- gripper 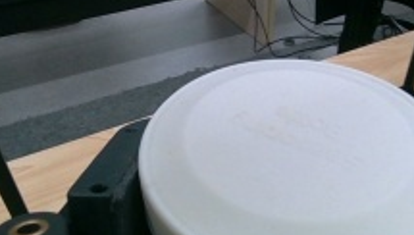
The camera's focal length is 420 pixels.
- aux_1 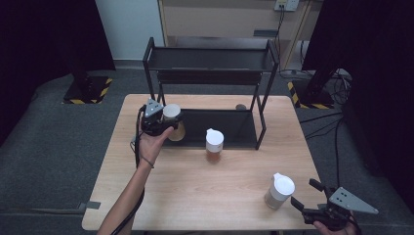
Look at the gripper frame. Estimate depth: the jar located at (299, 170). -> About 6.1 centimeters.
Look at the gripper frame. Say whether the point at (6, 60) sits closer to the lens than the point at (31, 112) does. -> No.
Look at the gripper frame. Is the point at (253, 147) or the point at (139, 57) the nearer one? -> Looks like the point at (253, 147).
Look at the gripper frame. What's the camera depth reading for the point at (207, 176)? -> I'd say 6.2 centimeters.
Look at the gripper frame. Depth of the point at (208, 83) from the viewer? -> It's about 7.9 centimeters away.
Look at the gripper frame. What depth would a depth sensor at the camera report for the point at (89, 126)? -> Roughly 156.3 centimeters from the viewpoint.
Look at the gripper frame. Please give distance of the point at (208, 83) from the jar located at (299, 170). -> About 2.7 centimeters apart.
